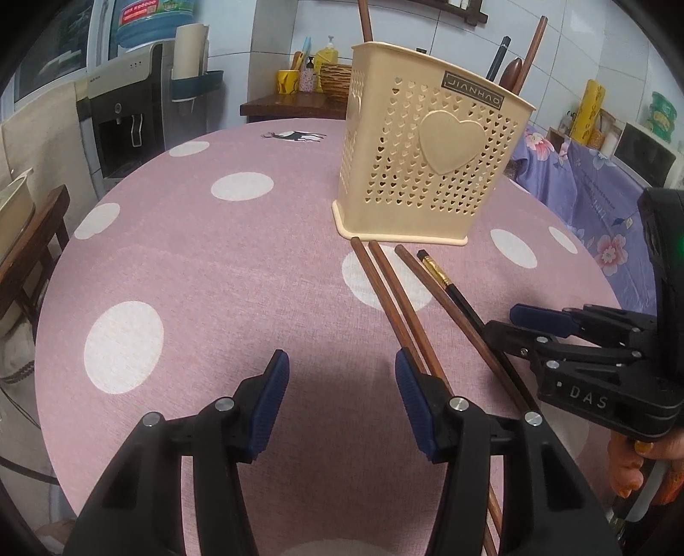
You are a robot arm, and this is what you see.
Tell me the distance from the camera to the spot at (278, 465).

Around 3.9 in

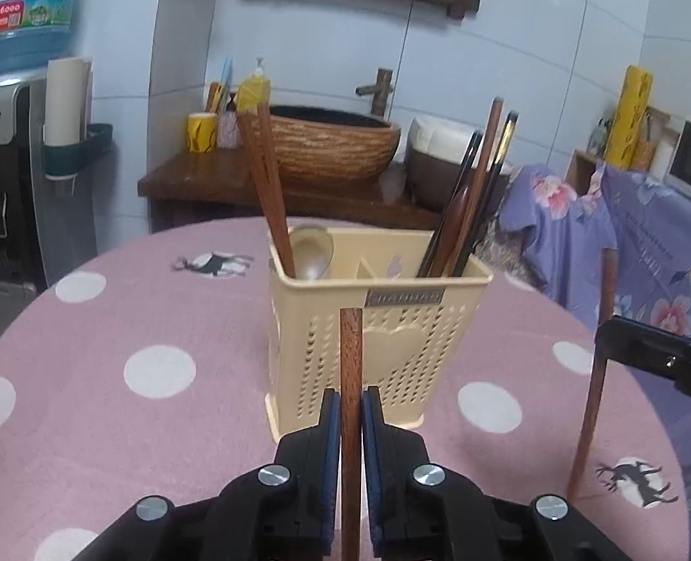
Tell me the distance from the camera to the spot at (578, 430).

Around 13.4 in

